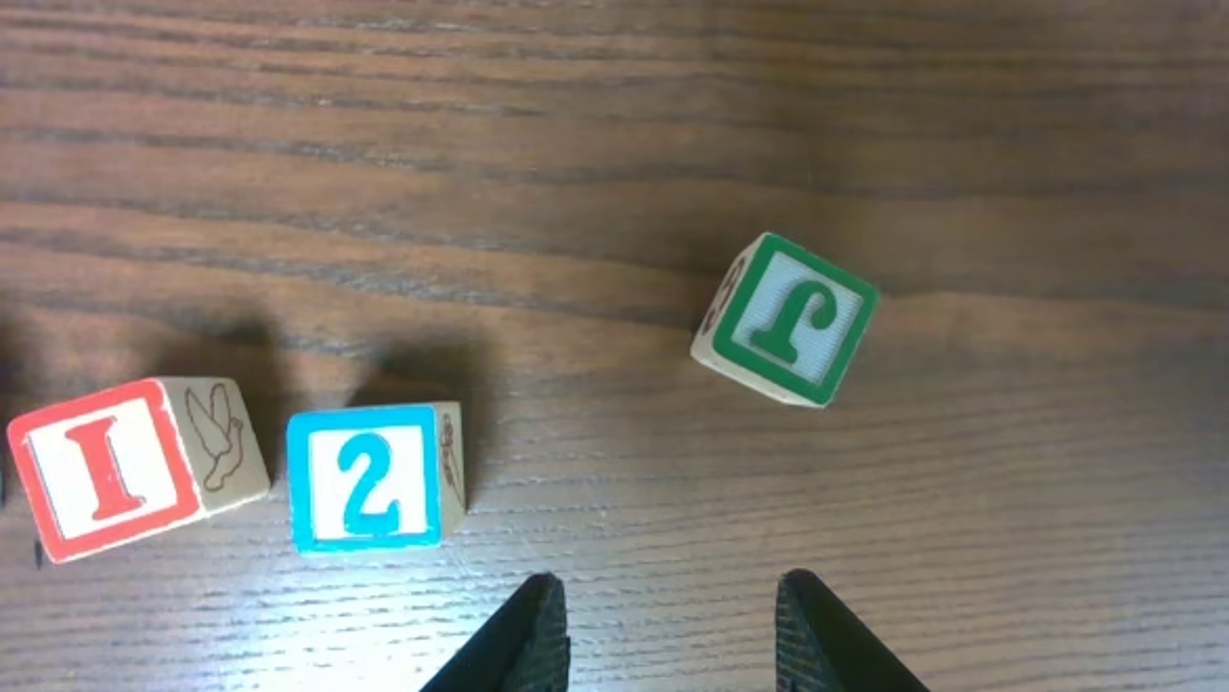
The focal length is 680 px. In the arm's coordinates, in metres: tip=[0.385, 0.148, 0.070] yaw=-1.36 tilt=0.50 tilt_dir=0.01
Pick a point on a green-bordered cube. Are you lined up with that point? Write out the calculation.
Green-bordered cube: at (789, 313)
Where the gripper would land: (631, 529)
Gap right in the image ≈ 0.033 m
Gap up in the image ≈ 0.052 m
Image right, in the arm's axes = (cos(yaw), sin(yaw)) = (cos(-1.36), sin(-1.36)) = (0.209, -0.978)
Image up, in the arm's axes = (-sin(yaw), cos(yaw)) = (0.978, 0.209)
Move = gap right · image right + gap up · image up = 0.033 · (0.209, -0.978) + 0.052 · (0.978, 0.209) = (0.058, -0.021) m
Target = tip + move = (0.385, 0.148) + (0.058, -0.021) = (0.443, 0.127) m
Length of the move = √(0.058² + (-0.021)²) = 0.062 m
Lined up (within 0.02 m)? 0.062 ≥ 0.02, so no
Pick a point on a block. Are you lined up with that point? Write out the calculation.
Block: at (374, 453)
Where the gripper would land: (631, 529)
Gap right in the image ≈ -0.055 m
Gap up in the image ≈ 0.022 m
Image right, in the arm's axes = (cos(yaw), sin(yaw)) = (cos(-1.36), sin(-1.36)) = (0.209, -0.978)
Image up, in the arm's axes = (-sin(yaw), cos(yaw)) = (0.978, 0.209)
Move = gap right · image right + gap up · image up = -0.055 · (0.209, -0.978) + 0.022 · (0.978, 0.209) = (0.010, 0.058) m
Target = tip + move = (0.385, 0.148) + (0.010, 0.058) = (0.395, 0.206) m
Length of the move = √(0.010² + 0.058²) = 0.059 m
Lined up (within 0.02 m)? 0.059 ≥ 0.02, so no
